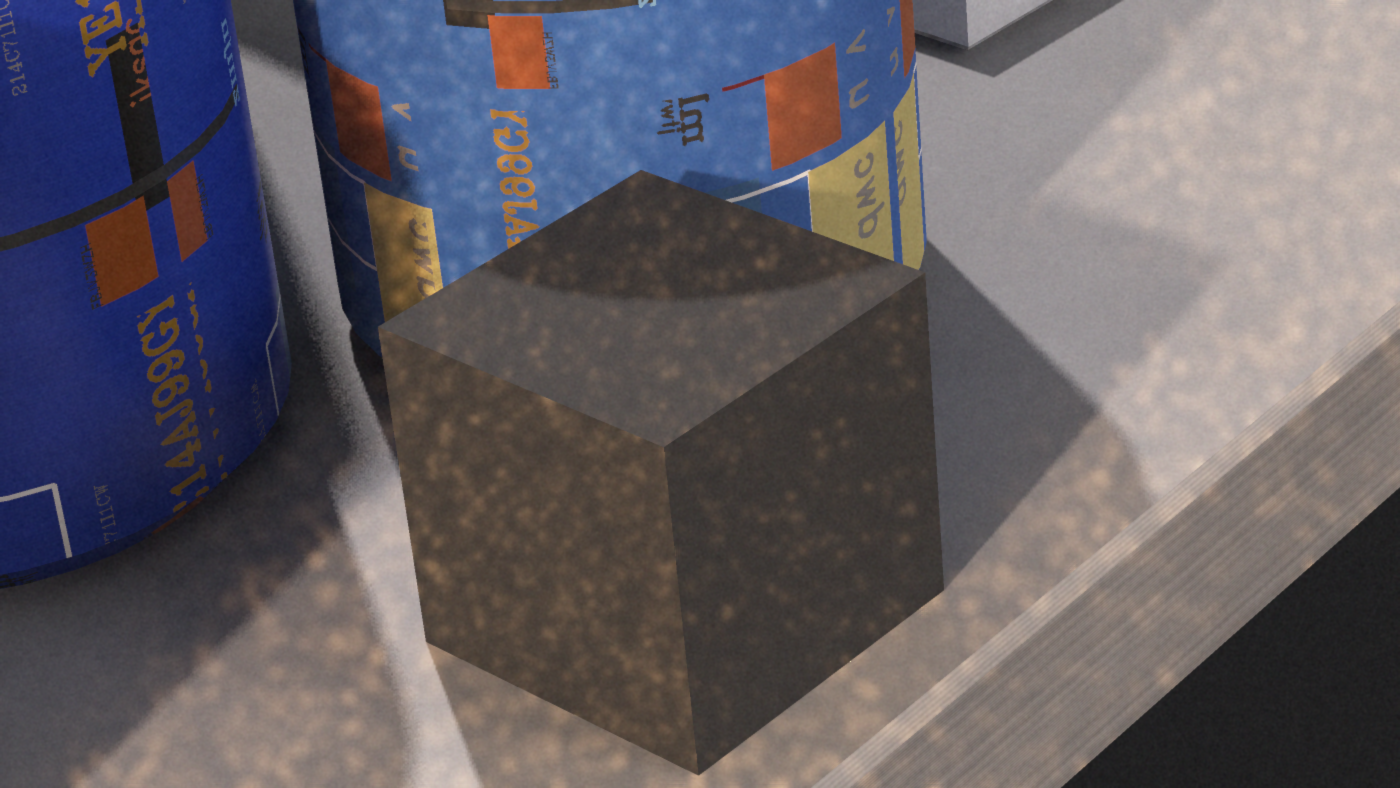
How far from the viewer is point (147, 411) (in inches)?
17.80

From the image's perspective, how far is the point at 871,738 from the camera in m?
0.419

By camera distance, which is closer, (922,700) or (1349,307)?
(922,700)

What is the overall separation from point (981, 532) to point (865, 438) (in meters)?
0.038

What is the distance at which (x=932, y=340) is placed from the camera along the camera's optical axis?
49.2cm

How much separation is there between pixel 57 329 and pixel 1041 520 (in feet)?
0.403

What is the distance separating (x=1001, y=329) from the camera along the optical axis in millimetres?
493

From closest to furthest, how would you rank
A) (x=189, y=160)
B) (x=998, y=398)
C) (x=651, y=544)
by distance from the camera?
(x=651, y=544)
(x=189, y=160)
(x=998, y=398)

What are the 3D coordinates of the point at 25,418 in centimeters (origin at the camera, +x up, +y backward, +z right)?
(-0.3, -44.3, -8.2)

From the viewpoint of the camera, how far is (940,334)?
494 mm

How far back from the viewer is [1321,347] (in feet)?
1.584

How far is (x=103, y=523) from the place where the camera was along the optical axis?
1.491 feet

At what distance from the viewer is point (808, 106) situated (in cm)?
46.1

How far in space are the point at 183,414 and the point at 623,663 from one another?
2.95 inches

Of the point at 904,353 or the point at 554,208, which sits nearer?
the point at 904,353

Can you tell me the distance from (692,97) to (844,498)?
6.0cm

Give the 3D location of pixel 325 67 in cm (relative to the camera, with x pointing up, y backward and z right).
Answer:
(4.2, -47.0, -4.8)
